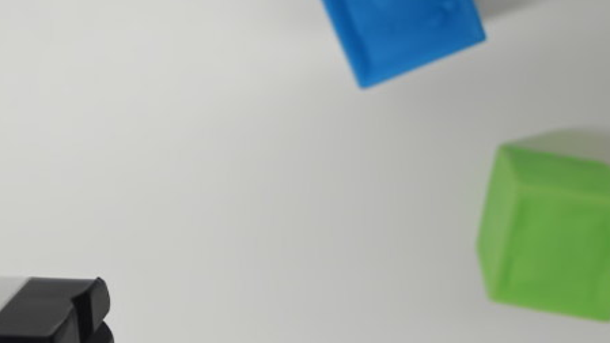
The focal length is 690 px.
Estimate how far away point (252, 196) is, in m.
0.340
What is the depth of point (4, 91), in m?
0.329
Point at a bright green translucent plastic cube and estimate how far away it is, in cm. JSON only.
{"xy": [560, 225], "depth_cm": 28.8}
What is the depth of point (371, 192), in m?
0.339
